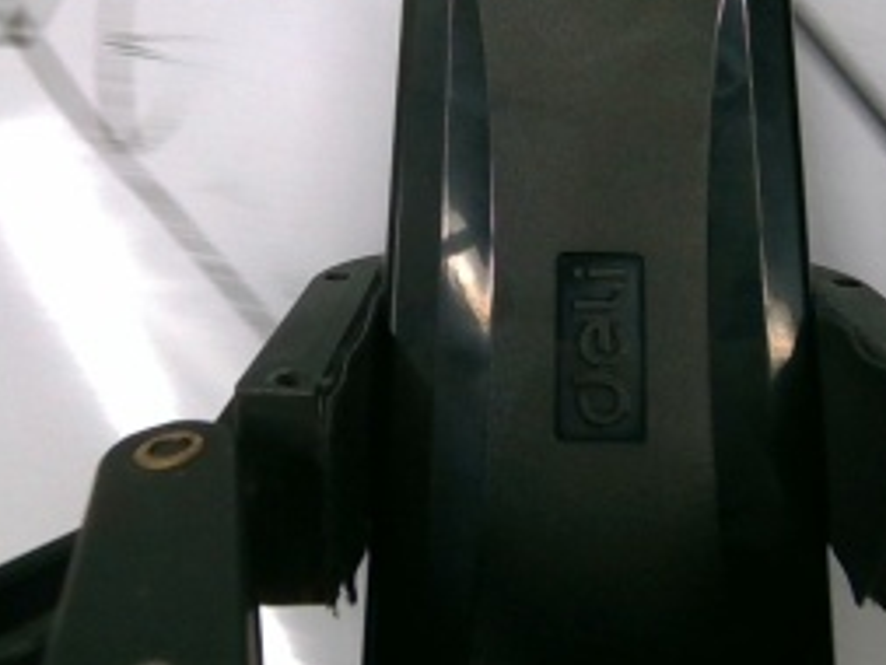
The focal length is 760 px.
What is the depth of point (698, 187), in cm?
7.9
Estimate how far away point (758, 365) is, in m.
0.08
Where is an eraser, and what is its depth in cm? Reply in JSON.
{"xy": [590, 271], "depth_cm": 7.7}
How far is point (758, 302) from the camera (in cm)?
7.7
